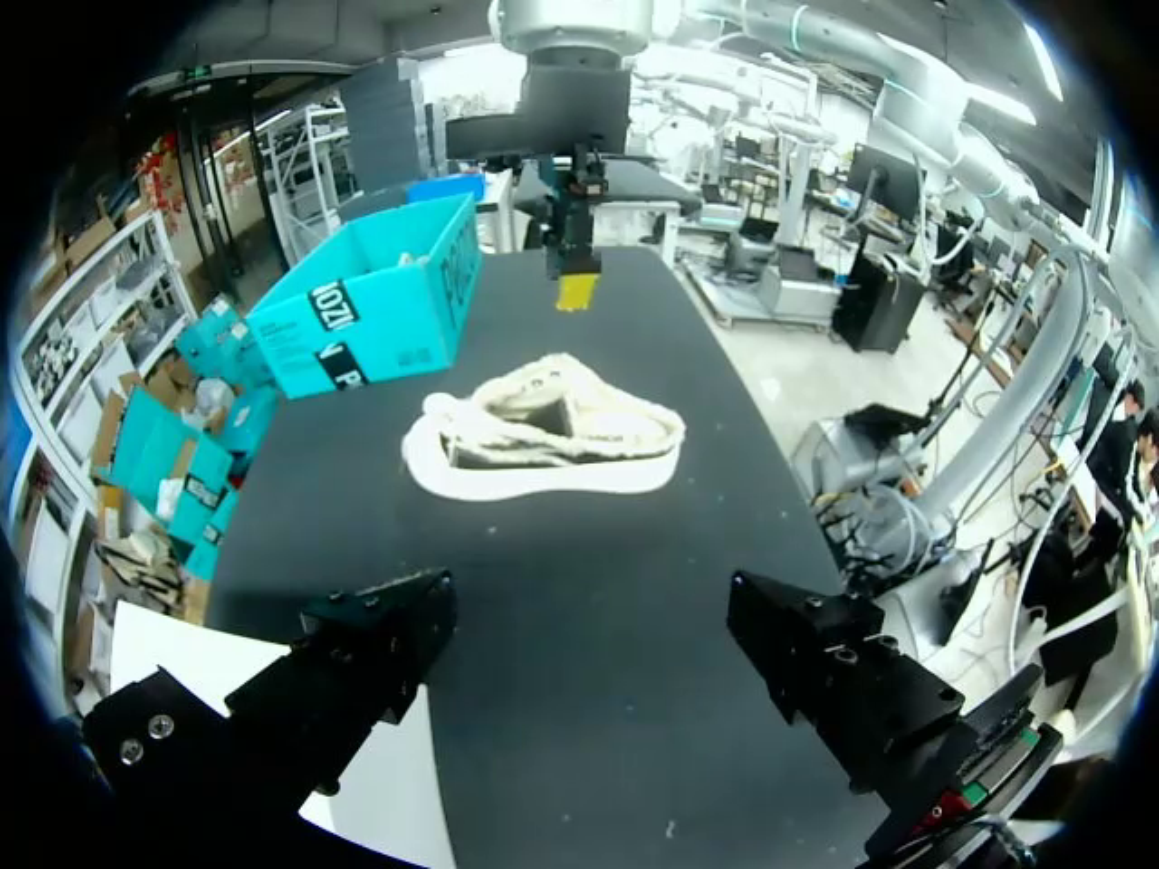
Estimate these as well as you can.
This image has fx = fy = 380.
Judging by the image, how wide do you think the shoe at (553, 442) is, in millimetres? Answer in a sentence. For the shoe at (553, 442), the width is 117 millimetres.
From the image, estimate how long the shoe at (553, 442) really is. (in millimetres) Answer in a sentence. The span of the shoe at (553, 442) along its longest direction is 259 millimetres.
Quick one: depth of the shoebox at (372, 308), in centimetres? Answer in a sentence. Looking through the camera, the shoebox at (372, 308) is about 38.5 centimetres away.
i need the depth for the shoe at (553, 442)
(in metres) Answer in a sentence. The estimated depth of the shoe at (553, 442) from the camera is 0.288 metres.
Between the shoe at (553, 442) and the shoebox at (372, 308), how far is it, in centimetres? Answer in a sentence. The shoebox at (372, 308) and the shoe at (553, 442) sit about 30.1 centimetres from each other.
